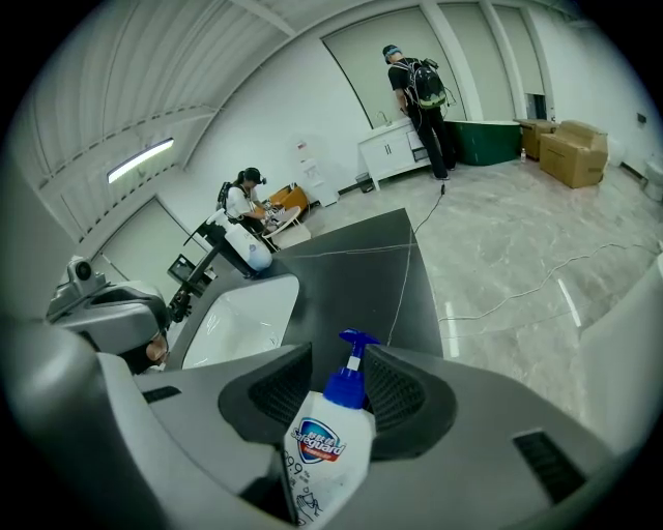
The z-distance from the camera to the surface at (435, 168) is 5.0 feet.
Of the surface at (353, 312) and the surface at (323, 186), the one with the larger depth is the surface at (323, 186).
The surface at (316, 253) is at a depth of 1.0 feet.
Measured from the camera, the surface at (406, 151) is 5.5 feet away.
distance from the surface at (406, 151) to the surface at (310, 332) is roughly 7.9 feet
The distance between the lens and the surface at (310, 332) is 0.6 feet.
